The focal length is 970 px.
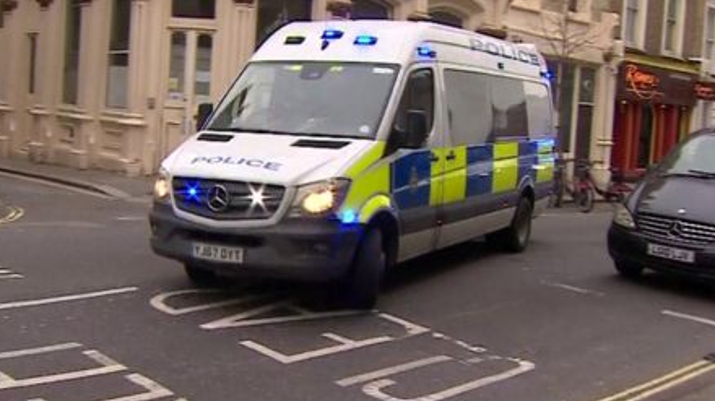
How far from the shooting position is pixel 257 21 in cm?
1978

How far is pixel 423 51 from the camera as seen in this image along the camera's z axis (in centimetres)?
902

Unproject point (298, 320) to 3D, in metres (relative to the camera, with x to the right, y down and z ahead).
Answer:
(-0.46, 0.93, 7.60)

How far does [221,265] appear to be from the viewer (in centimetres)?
752

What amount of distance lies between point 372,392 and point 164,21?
14.4 m

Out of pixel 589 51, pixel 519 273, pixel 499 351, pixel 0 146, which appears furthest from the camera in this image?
pixel 589 51

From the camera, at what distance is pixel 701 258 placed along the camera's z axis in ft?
30.7

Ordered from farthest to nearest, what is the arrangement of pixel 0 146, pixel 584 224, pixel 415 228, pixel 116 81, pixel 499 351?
pixel 0 146, pixel 116 81, pixel 584 224, pixel 415 228, pixel 499 351

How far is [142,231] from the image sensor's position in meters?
12.1

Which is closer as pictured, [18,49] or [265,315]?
[265,315]

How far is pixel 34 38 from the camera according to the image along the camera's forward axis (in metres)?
23.3

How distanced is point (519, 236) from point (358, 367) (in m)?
5.96

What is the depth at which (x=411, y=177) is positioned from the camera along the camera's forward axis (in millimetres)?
8561

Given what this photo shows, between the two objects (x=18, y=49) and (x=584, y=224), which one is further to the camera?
(x=18, y=49)

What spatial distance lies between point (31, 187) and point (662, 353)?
13.0 metres

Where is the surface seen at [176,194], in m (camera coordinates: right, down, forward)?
(-1.45, -0.05, 7.78)

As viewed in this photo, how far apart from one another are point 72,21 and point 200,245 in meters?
15.8

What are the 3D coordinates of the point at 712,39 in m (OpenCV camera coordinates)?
(12.97, -5.88, 35.63)

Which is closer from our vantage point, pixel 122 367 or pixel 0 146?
pixel 122 367

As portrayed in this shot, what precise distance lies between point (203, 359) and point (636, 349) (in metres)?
3.38

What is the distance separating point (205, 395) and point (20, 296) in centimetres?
283

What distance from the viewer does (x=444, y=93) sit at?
939cm

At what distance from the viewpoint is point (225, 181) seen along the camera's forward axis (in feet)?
24.5
